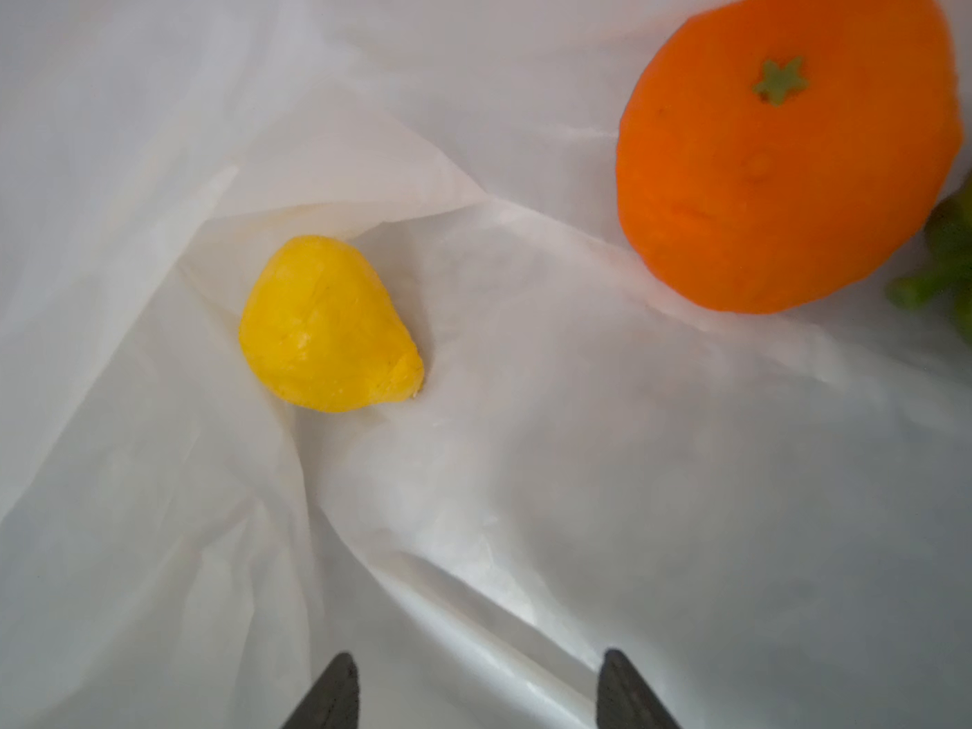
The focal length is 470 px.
Estimate the distance from the camera to the lemon. Use mm.
Answer:
The camera sees the lemon at a depth of 139 mm.
What gripper opening do I need for the lemon in mm?
Answer:
To fit around the lemon, the fingers should spread 48 mm.
